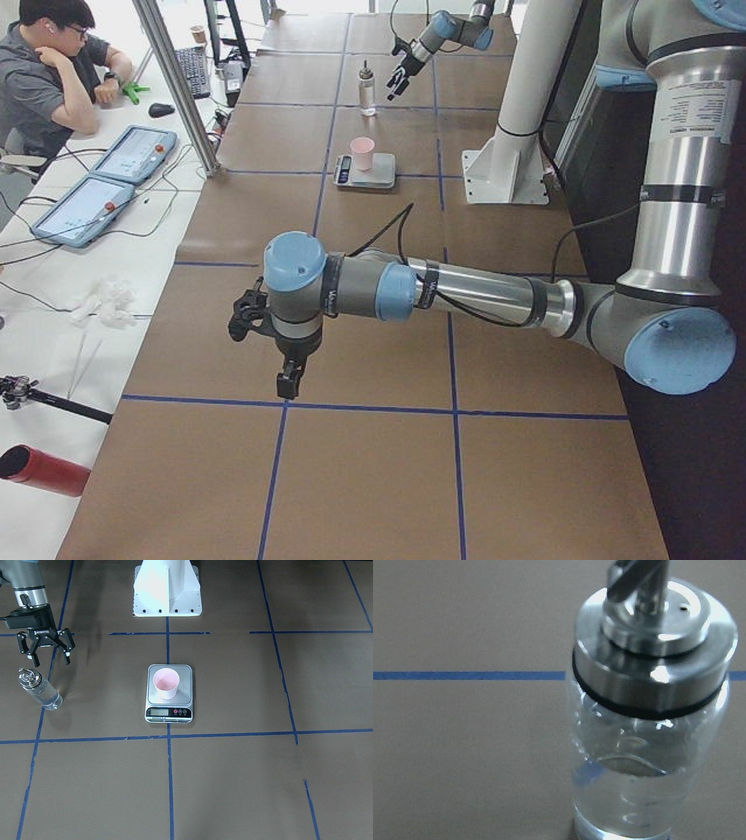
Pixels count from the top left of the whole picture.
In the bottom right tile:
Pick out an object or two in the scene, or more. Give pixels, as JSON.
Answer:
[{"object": "little clear sauce", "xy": [635, 815]}]

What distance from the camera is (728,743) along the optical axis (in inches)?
11.18

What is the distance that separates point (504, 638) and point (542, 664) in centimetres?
5.2

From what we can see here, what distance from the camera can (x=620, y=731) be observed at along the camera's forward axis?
0.425 ft

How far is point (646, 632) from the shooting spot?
112 mm

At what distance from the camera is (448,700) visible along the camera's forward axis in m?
0.320

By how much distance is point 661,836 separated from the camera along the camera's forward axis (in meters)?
0.208

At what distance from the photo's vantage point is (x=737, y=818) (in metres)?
0.249

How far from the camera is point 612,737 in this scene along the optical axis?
133 millimetres

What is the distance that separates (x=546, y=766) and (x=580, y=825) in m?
0.067

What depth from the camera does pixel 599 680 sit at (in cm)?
11.9

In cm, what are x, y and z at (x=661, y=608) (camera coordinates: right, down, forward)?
(3.1, -2.8, 11.6)

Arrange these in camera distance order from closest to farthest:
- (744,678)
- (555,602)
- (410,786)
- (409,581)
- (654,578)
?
(654,578) < (410,786) < (744,678) < (555,602) < (409,581)

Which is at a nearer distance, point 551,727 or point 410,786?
point 410,786

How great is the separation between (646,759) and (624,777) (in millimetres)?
16

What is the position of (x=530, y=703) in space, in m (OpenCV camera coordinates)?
(-0.024, 0.003, 0.315)

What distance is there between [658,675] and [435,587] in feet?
1.228

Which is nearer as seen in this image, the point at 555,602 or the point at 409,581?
the point at 555,602
